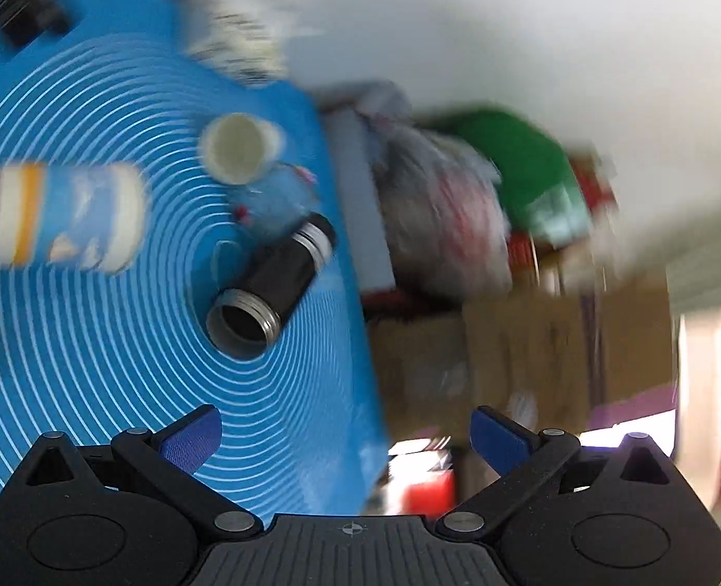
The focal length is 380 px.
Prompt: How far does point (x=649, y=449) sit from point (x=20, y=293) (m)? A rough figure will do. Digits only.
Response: 0.29

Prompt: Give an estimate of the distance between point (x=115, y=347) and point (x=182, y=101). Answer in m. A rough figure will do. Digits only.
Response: 0.26

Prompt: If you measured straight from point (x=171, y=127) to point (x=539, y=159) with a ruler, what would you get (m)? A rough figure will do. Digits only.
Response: 0.70

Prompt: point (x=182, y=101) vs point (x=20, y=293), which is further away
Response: point (x=182, y=101)

